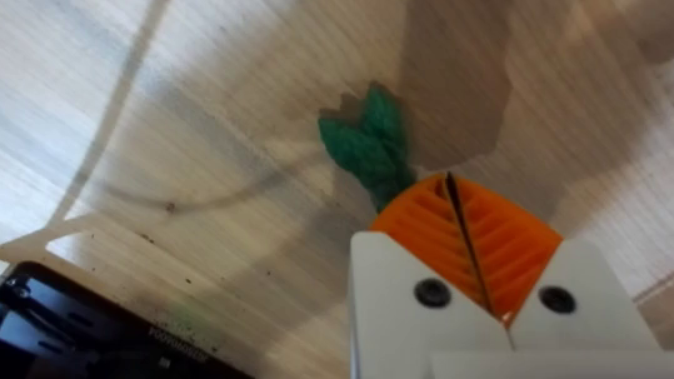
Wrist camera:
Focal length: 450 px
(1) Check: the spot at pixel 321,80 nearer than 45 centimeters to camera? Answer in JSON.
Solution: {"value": true}
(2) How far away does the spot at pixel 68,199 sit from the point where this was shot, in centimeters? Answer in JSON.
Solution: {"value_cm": 22.7}
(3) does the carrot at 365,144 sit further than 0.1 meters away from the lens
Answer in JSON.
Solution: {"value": true}
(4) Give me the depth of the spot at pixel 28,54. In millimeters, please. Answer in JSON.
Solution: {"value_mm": 188}
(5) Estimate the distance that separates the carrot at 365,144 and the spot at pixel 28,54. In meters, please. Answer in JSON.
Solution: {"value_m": 0.146}
